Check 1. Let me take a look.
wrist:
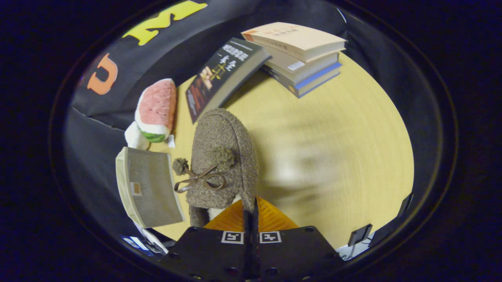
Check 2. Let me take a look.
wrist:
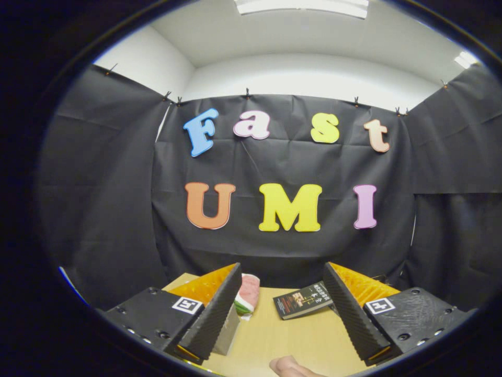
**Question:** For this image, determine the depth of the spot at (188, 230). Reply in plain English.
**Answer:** It's roughly 99.8 cm from the lens.

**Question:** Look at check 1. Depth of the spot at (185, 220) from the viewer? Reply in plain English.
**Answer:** Estimated at 27.2 cm.

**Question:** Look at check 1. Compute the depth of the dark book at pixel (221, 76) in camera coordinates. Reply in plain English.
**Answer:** Approximately 24.2 cm.

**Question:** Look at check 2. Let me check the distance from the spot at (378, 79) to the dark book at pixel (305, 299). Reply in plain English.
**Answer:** About 212.7 cm, straight-line.

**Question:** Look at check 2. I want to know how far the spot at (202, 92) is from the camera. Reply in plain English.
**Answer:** It's 126.2 cm away.

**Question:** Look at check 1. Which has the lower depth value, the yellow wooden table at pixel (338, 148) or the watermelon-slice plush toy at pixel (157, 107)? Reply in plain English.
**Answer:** The yellow wooden table.

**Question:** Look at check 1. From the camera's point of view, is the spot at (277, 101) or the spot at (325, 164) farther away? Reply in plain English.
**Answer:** The spot at (277, 101) is more distant.

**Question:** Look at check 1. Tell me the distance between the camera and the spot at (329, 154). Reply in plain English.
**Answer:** Around 21.4 cm.

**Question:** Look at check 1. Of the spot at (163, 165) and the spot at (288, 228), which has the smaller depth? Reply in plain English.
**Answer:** The spot at (288, 228) is closer to the camera.

